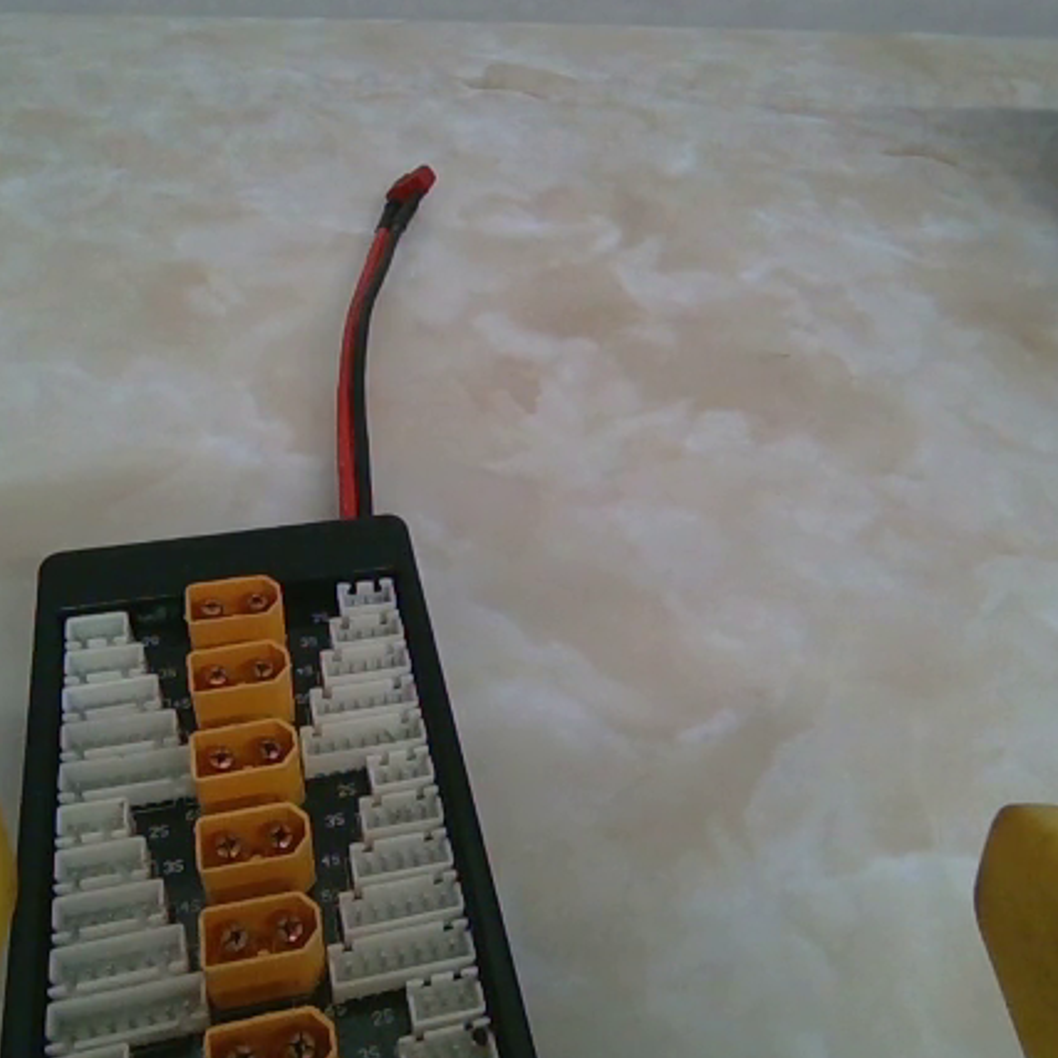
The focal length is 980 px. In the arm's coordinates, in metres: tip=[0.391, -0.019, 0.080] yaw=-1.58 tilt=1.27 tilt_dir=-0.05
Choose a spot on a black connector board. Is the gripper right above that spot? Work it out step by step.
Black connector board: at (244, 833)
Where the gripper would land: (461, 1029)
Offset right in the picture ≈ -0.032 m
Offset up in the picture ≈ 0.023 m
Picture right, in the arm's axes = (cos(yaw), sin(yaw)) = (cos(-1.58), sin(-1.58)) = (-0.009, -1.000)
Picture up, in the arm's axes = (-sin(yaw), cos(yaw)) = (1.000, -0.009)
Move = offset right × picture right + offset up × picture up = -0.032 × (-0.009, -1.000) + 0.023 × (1.000, -0.009) = (0.023, 0.032) m
Goal = tip + move = (0.391, -0.019) + (0.023, 0.032) = (0.414, 0.013) m
Distance to move = √(0.023² + 0.032²) = 0.039 m
Lined up (within 0.02 m)? 0.039 ≥ 0.02, so no
